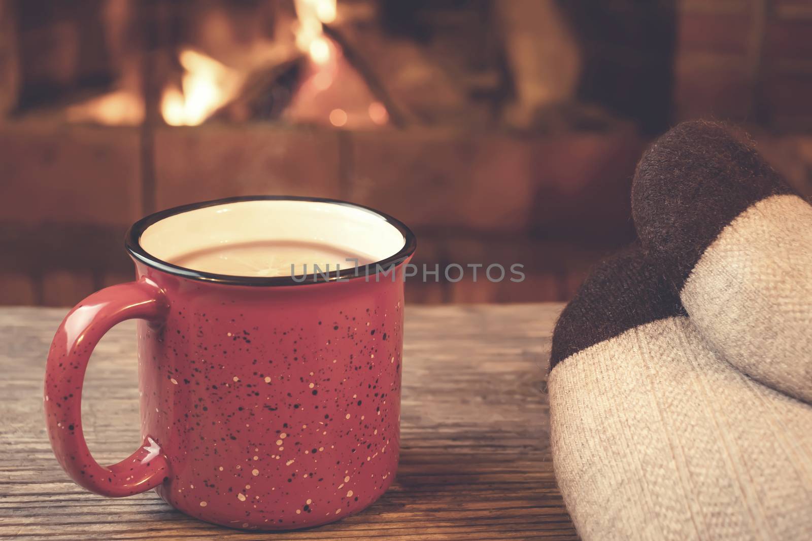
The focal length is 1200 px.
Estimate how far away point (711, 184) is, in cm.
36.9
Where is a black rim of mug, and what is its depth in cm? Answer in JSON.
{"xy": [266, 281], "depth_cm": 34.6}
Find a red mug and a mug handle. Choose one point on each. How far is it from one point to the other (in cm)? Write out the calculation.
Red mug: pixel (249, 368), depth: about 35.7 cm
Mug handle: pixel (72, 382), depth: about 35.2 cm
Offset in the image plane: about 5.1 cm
Depth offset = 35.7 - 35.2 = 0.5 cm
Distance = sqrt(offset in the image plane^2 + depth offset^2) = sqrt(5.1^2 + 0.5^2) = 5.1 cm
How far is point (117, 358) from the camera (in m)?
0.510
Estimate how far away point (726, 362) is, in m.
0.363
